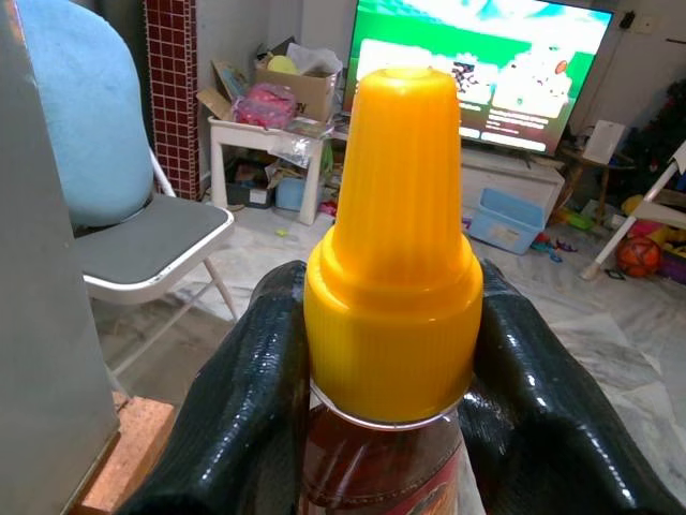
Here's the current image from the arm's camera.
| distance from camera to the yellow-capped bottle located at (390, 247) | 60 mm |
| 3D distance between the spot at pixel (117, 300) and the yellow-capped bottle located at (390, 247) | 871 mm |
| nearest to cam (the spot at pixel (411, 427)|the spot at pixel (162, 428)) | The spot at pixel (411, 427) |
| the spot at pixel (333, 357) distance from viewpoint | 68 mm |
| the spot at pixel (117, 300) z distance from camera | 813 mm |
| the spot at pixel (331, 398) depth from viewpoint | 73 mm |
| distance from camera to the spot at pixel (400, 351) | 64 mm |
